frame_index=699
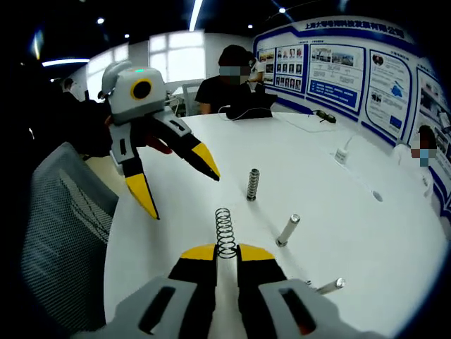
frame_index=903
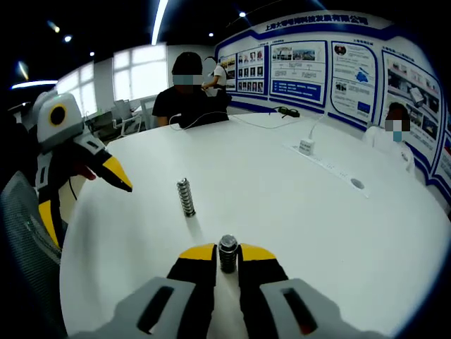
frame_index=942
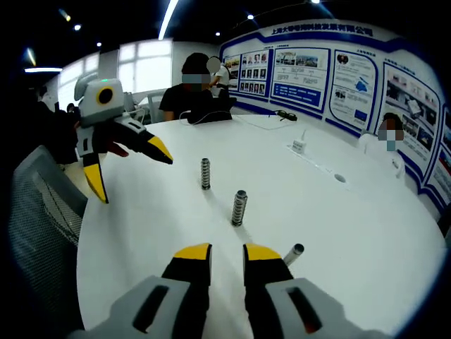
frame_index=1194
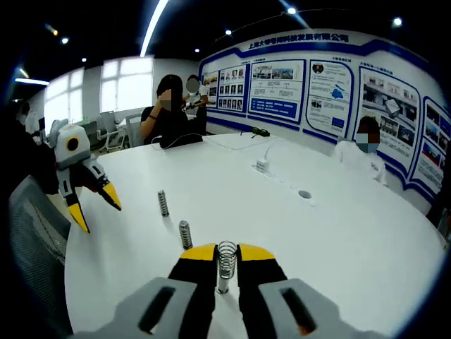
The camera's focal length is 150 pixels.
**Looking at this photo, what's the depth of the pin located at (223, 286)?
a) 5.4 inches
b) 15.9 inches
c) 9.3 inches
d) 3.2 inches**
a)

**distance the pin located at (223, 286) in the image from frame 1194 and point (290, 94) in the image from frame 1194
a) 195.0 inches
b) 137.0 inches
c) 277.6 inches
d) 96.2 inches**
d)

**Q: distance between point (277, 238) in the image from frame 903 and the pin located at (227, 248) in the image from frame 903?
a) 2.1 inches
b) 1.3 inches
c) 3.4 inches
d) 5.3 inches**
c)

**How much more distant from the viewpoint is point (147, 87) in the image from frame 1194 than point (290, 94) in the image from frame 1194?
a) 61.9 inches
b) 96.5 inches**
a)

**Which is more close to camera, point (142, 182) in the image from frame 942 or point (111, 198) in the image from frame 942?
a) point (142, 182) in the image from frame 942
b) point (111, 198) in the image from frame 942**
b)

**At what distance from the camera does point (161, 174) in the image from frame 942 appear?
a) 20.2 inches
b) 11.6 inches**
b)

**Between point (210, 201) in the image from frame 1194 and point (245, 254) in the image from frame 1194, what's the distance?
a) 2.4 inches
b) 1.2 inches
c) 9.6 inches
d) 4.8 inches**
c)

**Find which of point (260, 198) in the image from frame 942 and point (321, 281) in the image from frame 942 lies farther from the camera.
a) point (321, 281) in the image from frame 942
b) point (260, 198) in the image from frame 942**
b)

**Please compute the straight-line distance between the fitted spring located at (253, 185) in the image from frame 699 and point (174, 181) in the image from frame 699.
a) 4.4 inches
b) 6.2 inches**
b)

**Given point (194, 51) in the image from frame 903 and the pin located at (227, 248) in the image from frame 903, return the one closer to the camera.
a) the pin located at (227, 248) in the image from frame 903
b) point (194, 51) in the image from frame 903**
a)

